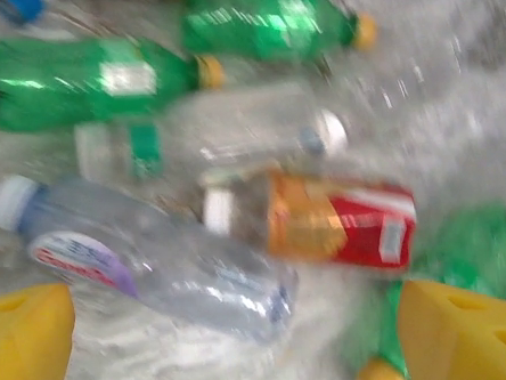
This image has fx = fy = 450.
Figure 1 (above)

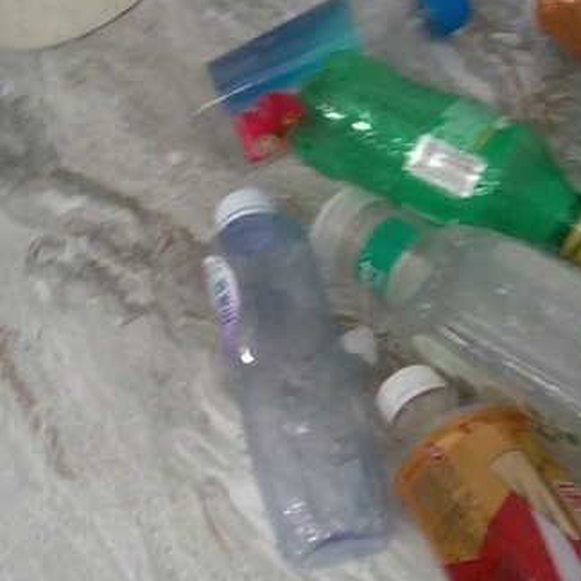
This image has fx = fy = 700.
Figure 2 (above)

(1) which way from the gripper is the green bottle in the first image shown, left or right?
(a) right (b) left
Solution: b
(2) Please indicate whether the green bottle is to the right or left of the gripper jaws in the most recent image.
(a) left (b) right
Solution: b
